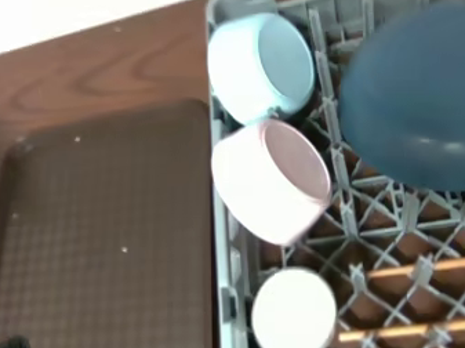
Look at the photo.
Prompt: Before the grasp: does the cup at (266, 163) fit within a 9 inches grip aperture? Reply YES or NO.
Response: YES

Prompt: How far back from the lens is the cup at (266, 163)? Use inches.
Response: 14.4 inches

